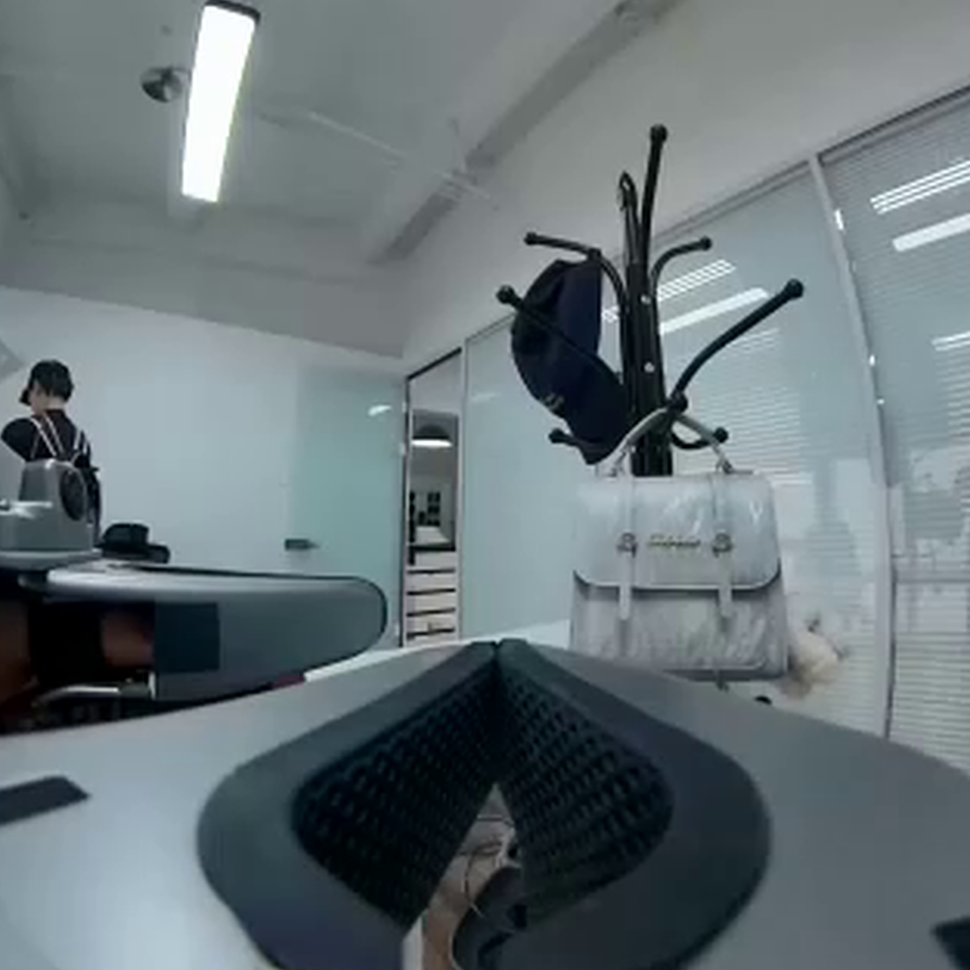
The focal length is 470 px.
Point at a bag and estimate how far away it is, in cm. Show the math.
Position in the image: (677, 574)
Edges: (574, 545), (776, 545)
Size in the image = 776 − 574 = 202 px
Physical size ≈ 18.5 cm
Depth = focal length × physical size / size in the image = 470 × 18.5 / 202 = 43.0 cm
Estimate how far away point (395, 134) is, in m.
2.55
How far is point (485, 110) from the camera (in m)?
2.38
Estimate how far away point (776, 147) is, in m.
1.41
